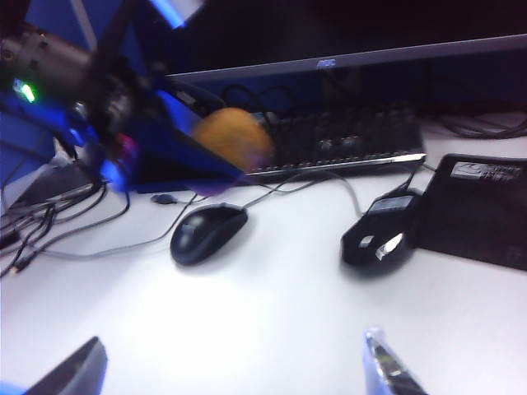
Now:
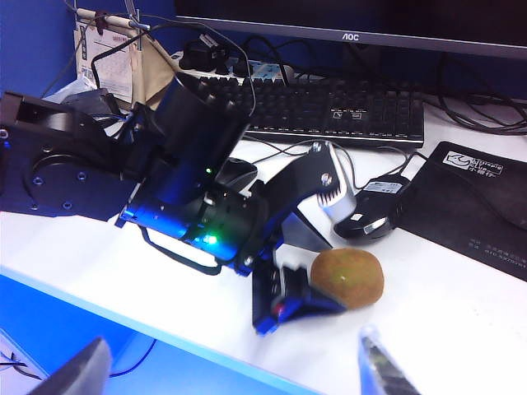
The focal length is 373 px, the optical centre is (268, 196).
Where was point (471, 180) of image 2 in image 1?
[490, 186]
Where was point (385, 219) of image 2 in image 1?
[400, 236]
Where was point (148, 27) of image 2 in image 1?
hidden
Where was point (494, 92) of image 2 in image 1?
[490, 99]
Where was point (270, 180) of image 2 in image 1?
moved
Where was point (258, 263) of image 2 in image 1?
moved
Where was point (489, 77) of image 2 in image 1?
[480, 85]
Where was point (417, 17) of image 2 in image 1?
[391, 29]
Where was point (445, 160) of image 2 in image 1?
[454, 171]
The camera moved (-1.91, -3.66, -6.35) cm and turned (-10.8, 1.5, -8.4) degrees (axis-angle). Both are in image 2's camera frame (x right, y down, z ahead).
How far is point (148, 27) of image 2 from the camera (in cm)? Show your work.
Match in image 1: hidden, so can't triangulate
Depth ~ 60.2 cm
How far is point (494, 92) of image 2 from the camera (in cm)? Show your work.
Match in image 1: (490, 99)
Lens distortion: small
Corrected for the turn = (490, 99) rotated by (10.8, -1.5, 8.4) degrees = (507, 57)
Parallax in y = 57 - 92 = -35 px
Pixels from centre = 57 - 196 = -139 px
Depth = (focal length * move down - pixels from centre * move ahead) / parallax = (373 * (-3.66) - (-139) * (-6.35)) / (-35) = (-1365.18 - 882.65) / (-35) = -2247.83 / (-35) = 64.2 cm
